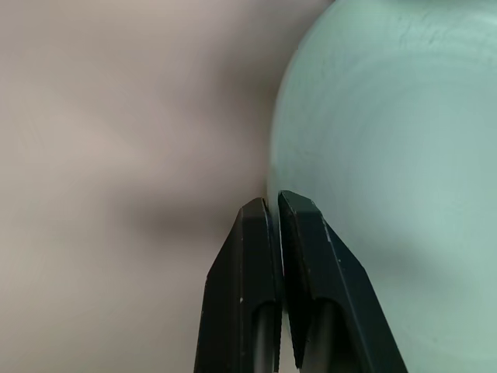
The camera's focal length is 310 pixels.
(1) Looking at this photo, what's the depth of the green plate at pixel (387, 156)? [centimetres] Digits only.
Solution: 12.5
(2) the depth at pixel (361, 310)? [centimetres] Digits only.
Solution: 6.0
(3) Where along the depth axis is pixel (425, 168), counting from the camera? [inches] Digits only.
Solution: 5.0
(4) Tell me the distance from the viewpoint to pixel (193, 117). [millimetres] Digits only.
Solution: 127
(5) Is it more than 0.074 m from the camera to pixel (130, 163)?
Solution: yes
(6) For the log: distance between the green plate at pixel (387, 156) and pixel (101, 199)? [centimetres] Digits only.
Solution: 11.6
